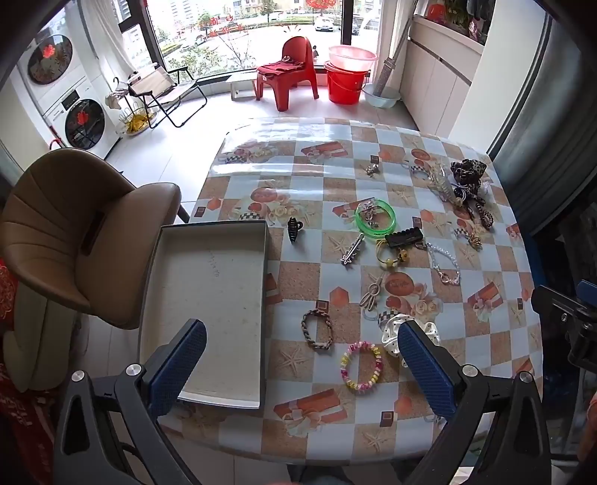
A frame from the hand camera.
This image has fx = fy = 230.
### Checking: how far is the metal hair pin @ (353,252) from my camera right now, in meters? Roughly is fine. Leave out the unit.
0.38

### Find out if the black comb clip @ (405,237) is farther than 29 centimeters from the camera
yes

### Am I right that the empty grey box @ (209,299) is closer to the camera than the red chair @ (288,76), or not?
yes

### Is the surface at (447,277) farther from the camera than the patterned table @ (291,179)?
no

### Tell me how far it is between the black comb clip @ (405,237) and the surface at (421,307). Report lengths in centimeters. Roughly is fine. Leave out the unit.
13

